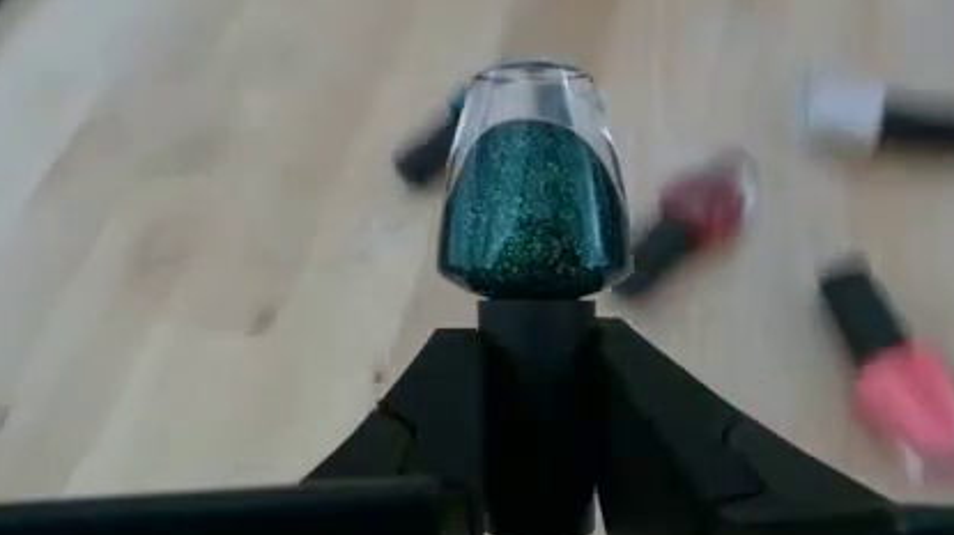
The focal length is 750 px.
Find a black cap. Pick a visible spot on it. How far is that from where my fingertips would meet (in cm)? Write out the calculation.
Where the fingertips would meet: pixel (539, 346), depth ~ 11.0 cm
Black cap: pixel (870, 327), depth ~ 21.7 cm
Ahead = object depth - fingertip depth = 21.7 - 11.0 = 10.7 cm
Right of the fingertips ~ 10.7 cm
Down from the fingertips ~ 1.3 cm
Total distance = sqrt(ahead**2 + right**2 + down**2) = sqrt(10.7**2 + 10.7**2 + 1.3**2) = 15.2 cm
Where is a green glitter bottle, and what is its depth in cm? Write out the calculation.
Pixel: (534, 235)
Opposite edges: (449, 180), (619, 180)
Apparent size = 619 - 449 = 170 px
Real size ~ 2.3 cm
Depth = focal length * real size / apparent size = 750 * 2.3 / 170 = 10.1 cm
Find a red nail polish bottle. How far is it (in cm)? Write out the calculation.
Pixel: (906, 391)
Opposite edges: (856, 393), (933, 346)
Apparent size = sqrt((933 - 856)**2 + (393 - 346)**2) = 90 px
Real size ~ 2.5 cm
Depth = focal length * real size / apparent size = 750 * 2.5 / 90 = 20.8 cm
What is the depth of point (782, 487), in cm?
6.0
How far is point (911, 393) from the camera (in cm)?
20.4
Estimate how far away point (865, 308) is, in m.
0.221
